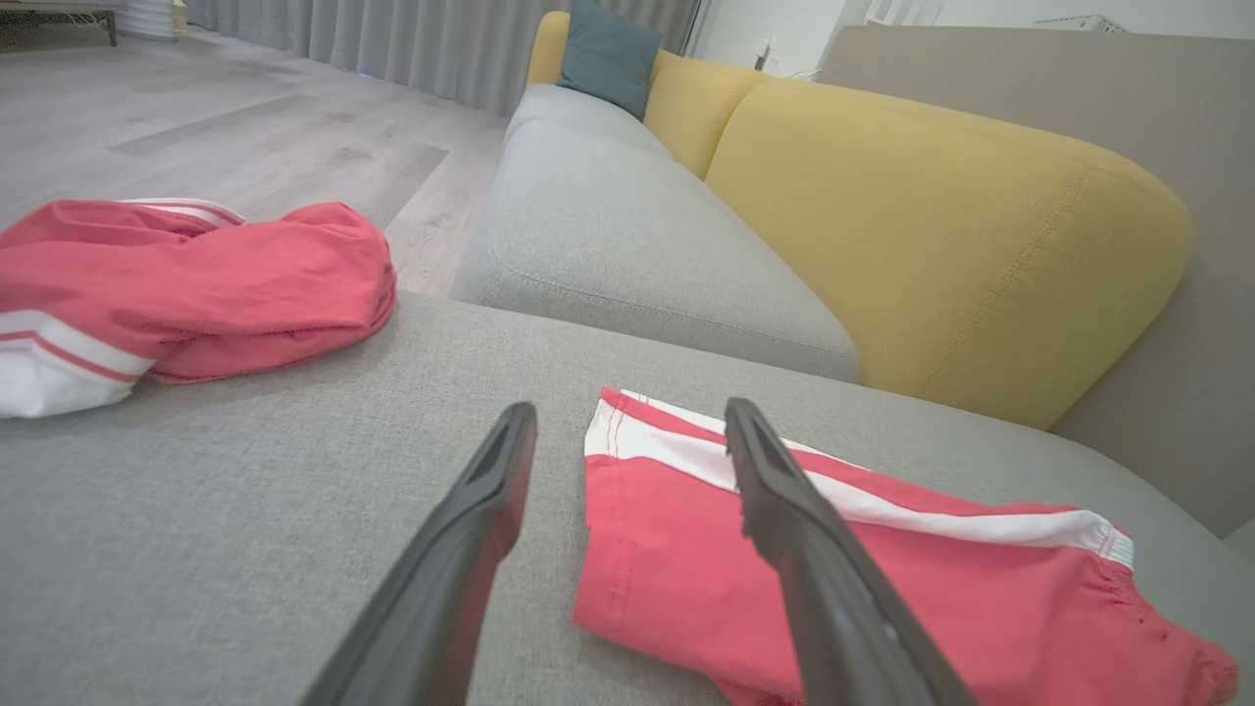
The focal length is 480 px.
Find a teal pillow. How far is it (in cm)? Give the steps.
Pixel: (612, 45)
Opposite edges: (565, 48), (652, 67)
Apparent size = √((652 - 565)² + (67 - 48)²) = 89 px
Real size ≈ 43.7 cm
Distance = focal length · real size / apparent size = 480 · 43.7 / 89 = 235.7 cm
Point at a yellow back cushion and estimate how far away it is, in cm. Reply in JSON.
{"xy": [982, 238], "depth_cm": 59.1}
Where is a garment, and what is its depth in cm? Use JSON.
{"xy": [1008, 575], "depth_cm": 23.1}
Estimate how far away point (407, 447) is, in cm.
22.7
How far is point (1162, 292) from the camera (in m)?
0.592
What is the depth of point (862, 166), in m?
0.833
